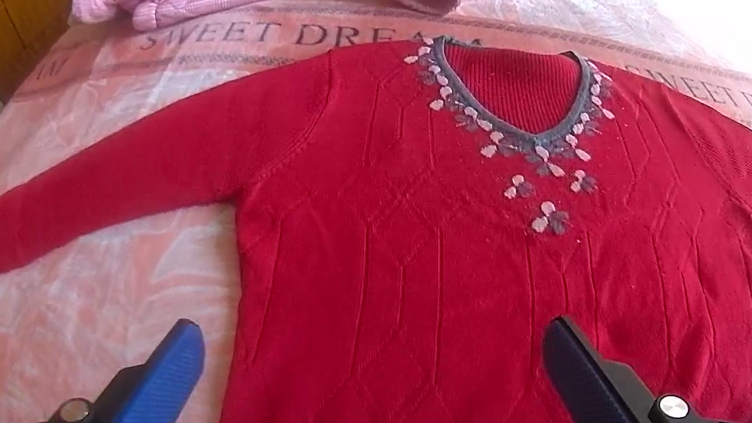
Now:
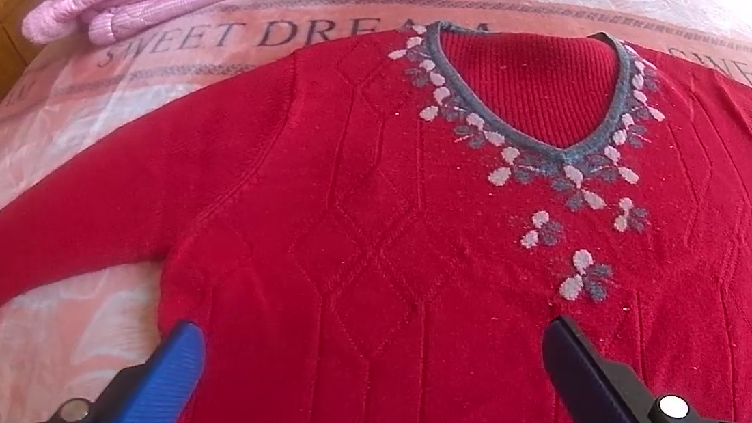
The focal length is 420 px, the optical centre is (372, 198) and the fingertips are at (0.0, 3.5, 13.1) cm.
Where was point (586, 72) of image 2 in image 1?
[555, 81]
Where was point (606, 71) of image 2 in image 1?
[571, 81]
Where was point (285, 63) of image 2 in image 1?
[321, 59]
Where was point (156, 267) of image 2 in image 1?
[228, 206]
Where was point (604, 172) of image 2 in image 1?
[565, 152]
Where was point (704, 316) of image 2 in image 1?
[639, 252]
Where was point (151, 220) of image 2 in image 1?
[220, 171]
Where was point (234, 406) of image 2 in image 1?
[302, 301]
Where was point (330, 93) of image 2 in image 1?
[359, 85]
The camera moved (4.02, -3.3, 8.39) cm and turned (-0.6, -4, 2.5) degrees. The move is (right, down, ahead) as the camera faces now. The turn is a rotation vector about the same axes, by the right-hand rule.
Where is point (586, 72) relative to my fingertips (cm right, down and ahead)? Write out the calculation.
Same point in image 1: (555, 81)
Lens distortion: too large to triangulate
Estimated depth ≈ 26.4 cm
Right of the camera ≈ 15.3 cm
Down from the camera ≈ -9.1 cm
From the fingertips = (right, down, depth) − fingertips = (15.3, -9.1, 26.4) − (0.0, 3.5, 13.1) = (15.3, -12.6, 13.3) cm
Would closing now pinch that exact spot? no
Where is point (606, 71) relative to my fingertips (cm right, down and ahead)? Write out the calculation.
Same point in image 1: (571, 81)
Lens distortion: too large to triangulate
Estimated depth ≈ 26.3 cm
Right of the camera ≈ 17.1 cm
Down from the camera ≈ -9.3 cm
From the fingertips = (right, down, depth) − fingertips = (17.1, -9.3, 26.3) − (0.0, 3.5, 13.1) = (17.1, -12.8, 13.2) cm
Would closing now pinch that exact spot? no
